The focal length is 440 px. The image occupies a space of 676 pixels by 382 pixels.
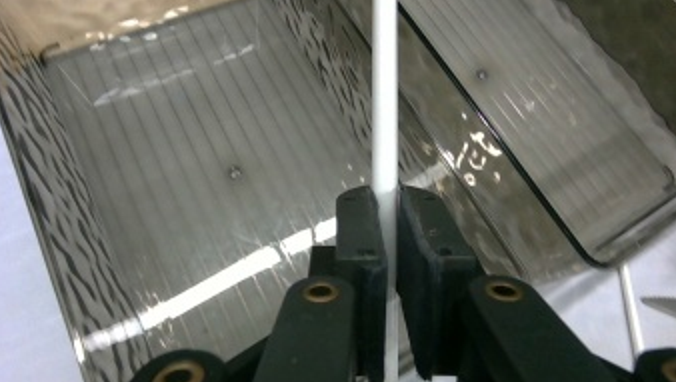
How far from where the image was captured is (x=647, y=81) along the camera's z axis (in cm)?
28.3

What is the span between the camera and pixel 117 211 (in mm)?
237

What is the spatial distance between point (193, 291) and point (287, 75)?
14.4 centimetres

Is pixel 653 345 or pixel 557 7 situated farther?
pixel 557 7

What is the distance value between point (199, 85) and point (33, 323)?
0.16 m

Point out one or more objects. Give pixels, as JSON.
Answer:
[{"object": "stick", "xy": [385, 73]}]

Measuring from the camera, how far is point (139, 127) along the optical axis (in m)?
0.26

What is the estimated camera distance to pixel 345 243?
0.08m

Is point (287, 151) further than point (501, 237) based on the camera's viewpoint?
Yes

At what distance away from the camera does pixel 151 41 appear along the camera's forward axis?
0.28 metres

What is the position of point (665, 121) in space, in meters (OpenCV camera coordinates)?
(0.222, -0.047, 0.285)

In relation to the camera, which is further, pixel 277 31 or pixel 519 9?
pixel 519 9

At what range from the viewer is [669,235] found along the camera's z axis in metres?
0.27

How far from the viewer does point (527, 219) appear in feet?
0.64

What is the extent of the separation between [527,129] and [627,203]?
78 mm

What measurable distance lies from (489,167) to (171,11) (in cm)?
22.7

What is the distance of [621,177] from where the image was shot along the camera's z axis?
27.7 centimetres

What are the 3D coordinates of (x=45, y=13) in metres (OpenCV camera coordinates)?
(-0.169, -0.103, 0.253)
